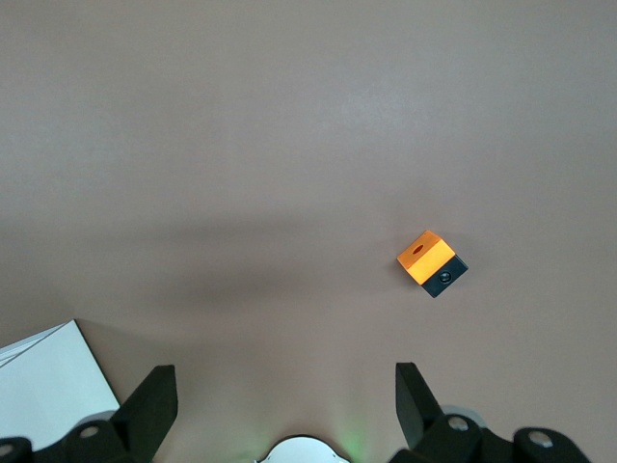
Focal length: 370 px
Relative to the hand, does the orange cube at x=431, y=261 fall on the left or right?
The answer is right.

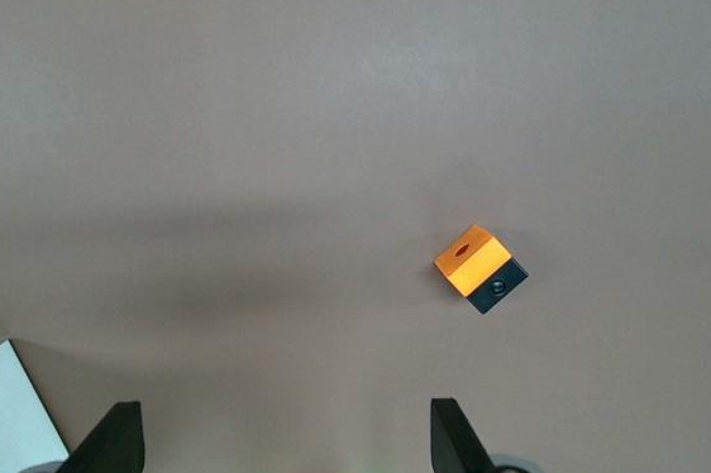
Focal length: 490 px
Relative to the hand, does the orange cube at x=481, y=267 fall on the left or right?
The answer is right.

